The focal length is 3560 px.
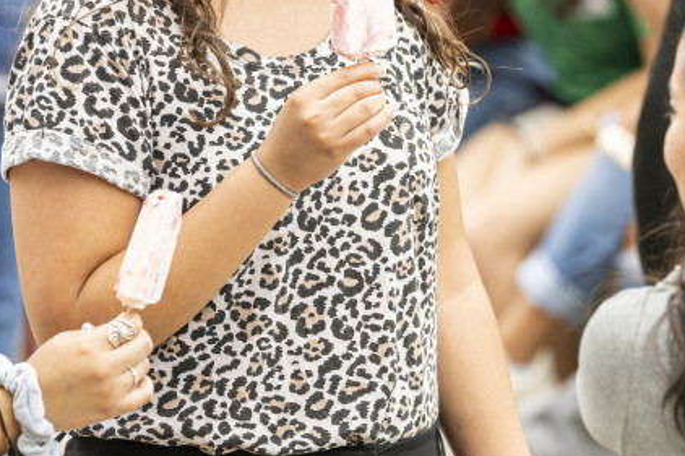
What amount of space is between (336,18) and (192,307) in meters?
0.41

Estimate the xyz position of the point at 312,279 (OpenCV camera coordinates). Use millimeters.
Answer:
(-38, 66, 4527)

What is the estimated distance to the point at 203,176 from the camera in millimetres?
4434

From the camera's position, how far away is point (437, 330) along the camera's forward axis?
16.5 feet

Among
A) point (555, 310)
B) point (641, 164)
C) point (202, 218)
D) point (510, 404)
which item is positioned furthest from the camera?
point (555, 310)

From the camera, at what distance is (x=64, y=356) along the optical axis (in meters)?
4.02

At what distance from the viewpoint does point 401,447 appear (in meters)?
4.67

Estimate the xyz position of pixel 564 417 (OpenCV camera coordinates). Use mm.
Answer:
(662, 567, 10641)

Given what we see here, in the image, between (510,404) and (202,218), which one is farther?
(510,404)

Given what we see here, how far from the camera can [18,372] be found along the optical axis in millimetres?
4005

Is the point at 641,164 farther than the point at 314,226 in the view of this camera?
Yes

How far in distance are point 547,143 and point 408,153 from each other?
637 cm

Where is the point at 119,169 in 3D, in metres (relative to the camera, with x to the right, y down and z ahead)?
(-0.27, -0.07, 4.36)

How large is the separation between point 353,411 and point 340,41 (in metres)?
0.49

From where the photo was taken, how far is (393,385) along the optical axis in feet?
15.2

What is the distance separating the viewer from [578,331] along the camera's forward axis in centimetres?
1070

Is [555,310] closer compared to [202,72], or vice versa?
[202,72]

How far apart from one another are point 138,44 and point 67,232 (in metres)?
0.26

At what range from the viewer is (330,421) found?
14.8 feet

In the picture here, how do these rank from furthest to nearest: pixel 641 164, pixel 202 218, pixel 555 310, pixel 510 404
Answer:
1. pixel 555 310
2. pixel 641 164
3. pixel 510 404
4. pixel 202 218

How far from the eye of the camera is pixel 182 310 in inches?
169

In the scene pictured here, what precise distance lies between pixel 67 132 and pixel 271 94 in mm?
303

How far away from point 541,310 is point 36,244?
6448mm
